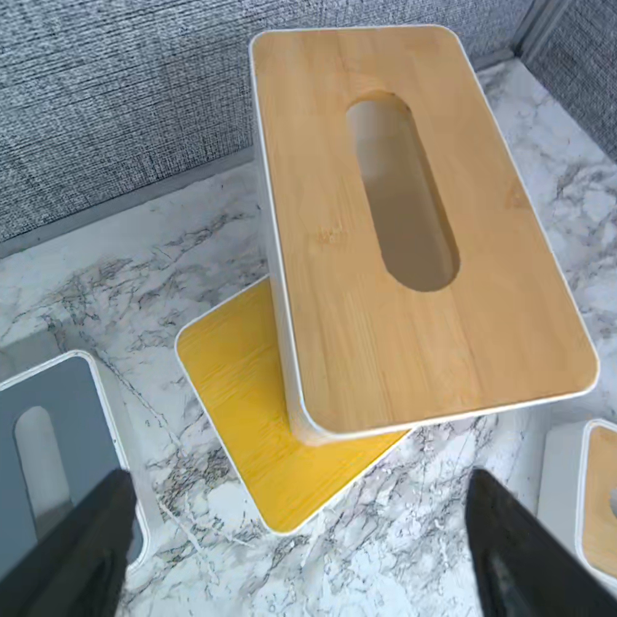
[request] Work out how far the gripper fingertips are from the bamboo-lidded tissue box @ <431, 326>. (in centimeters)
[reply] 9.5 cm
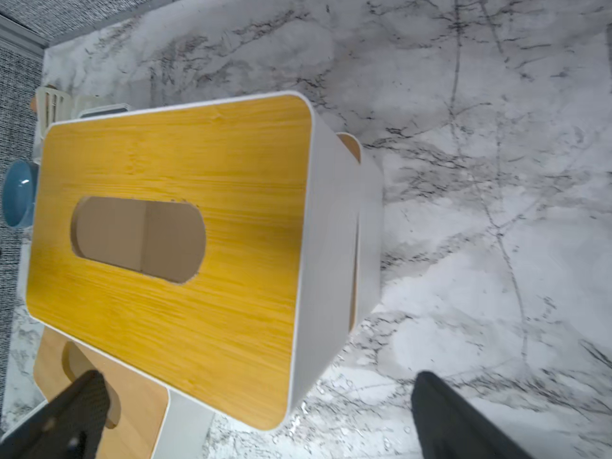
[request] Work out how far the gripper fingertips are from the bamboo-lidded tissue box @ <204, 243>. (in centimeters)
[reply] 7.4 cm
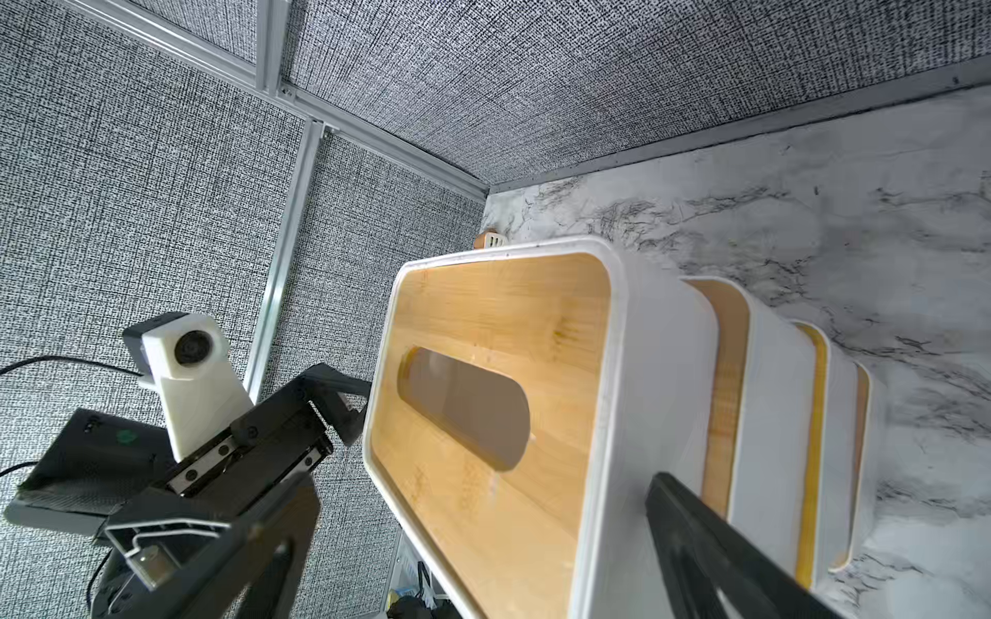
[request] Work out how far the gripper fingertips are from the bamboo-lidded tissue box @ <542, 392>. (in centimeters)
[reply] 3.5 cm
